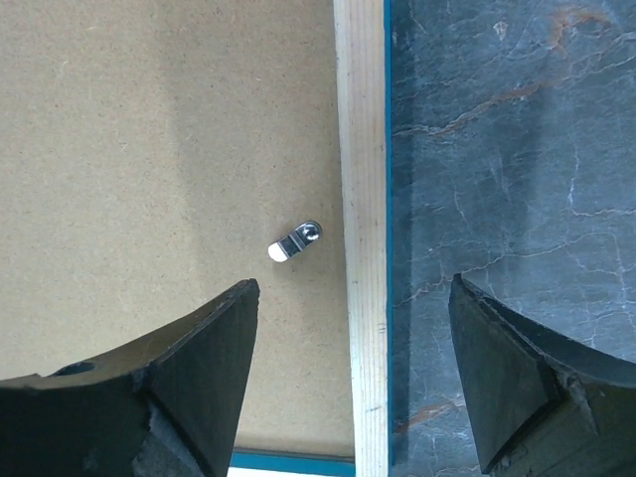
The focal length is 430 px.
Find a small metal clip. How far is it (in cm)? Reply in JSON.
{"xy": [305, 234], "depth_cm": 16.0}
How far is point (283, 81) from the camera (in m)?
0.14
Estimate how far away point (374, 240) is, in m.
0.15
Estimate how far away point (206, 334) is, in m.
0.10
